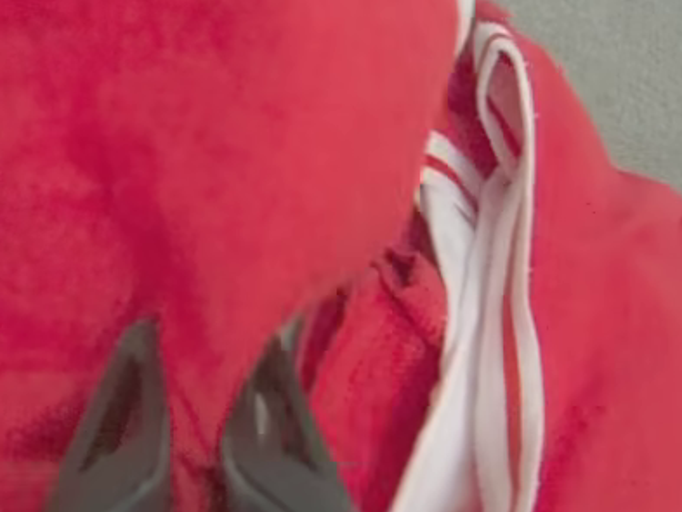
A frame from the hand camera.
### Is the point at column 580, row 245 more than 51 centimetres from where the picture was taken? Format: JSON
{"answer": false}

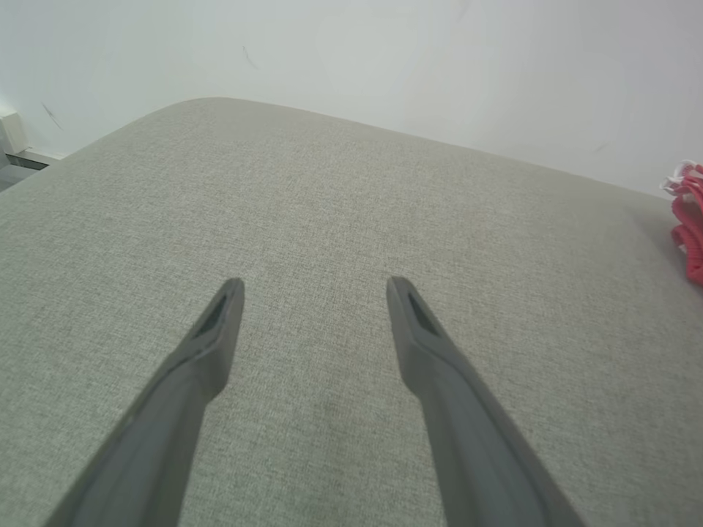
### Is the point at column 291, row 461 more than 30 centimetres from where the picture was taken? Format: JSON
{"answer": false}

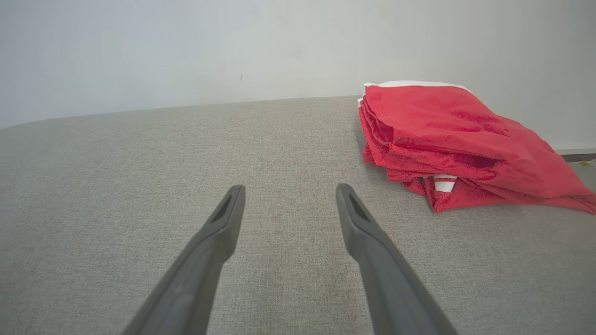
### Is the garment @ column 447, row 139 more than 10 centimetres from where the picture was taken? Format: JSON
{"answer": true}

